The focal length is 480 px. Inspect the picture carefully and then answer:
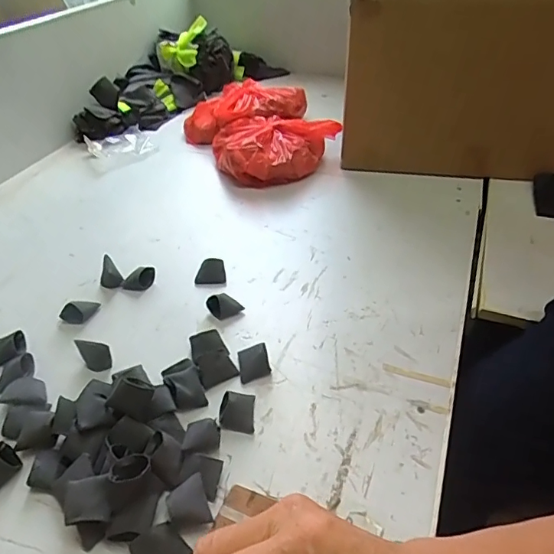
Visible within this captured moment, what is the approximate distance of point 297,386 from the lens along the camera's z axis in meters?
0.543

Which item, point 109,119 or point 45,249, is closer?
point 45,249

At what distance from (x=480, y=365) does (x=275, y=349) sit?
259 millimetres

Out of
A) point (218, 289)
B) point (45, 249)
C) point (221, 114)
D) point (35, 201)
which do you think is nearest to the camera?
point (218, 289)

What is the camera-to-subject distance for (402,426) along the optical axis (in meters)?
0.500

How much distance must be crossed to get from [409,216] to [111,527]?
61.9 cm

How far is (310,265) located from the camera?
2.331ft

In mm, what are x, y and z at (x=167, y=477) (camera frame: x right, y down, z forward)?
(-101, 186, 442)

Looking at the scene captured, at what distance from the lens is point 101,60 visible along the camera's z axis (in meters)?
1.097

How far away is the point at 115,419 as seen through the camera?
0.492 metres

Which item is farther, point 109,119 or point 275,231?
point 109,119

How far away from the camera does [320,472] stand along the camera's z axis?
46.3cm

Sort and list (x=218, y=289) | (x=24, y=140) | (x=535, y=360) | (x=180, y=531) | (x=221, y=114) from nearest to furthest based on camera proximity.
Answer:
(x=180, y=531) → (x=535, y=360) → (x=218, y=289) → (x=221, y=114) → (x=24, y=140)

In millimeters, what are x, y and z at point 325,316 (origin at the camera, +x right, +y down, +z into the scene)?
(64, 52, 627)

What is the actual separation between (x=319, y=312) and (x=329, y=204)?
0.841 feet

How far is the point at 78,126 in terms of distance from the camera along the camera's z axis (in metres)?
1.039

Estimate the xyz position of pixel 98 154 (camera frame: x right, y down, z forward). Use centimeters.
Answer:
(-37.0, -25.4, 98.9)

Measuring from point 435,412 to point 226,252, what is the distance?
387 millimetres

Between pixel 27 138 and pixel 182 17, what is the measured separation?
597 mm

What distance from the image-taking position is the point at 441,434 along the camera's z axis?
0.491 meters

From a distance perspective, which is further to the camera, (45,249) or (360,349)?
(45,249)

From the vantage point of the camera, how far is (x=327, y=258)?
71.7cm

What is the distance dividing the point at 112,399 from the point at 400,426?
0.300 m
